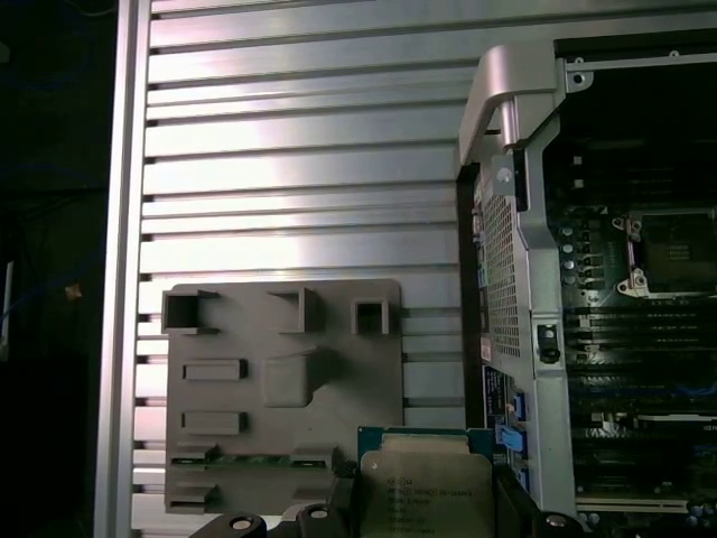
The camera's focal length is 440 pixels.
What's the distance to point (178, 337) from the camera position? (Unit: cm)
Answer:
Roughly 41.6 centimetres.
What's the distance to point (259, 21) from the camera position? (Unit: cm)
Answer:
Roughly 45.1 centimetres.
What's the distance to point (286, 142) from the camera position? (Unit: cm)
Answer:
Roughly 43.4 centimetres.
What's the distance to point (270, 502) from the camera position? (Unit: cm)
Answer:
Roughly 38.9 centimetres.
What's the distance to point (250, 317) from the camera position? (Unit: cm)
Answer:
Roughly 41.1 centimetres.
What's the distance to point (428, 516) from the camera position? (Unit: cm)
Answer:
Roughly 12.7 centimetres.
